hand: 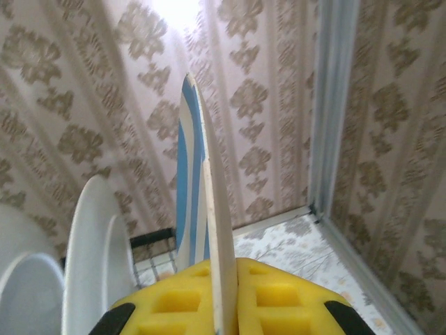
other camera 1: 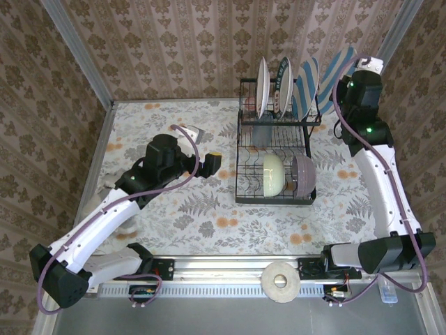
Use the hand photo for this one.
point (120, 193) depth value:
498 millimetres
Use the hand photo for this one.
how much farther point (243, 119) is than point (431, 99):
166 millimetres
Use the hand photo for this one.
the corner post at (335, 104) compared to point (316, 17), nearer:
point (316, 17)
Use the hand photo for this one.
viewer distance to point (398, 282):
477 millimetres
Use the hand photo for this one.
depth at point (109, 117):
414 millimetres
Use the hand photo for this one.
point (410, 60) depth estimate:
328 millimetres
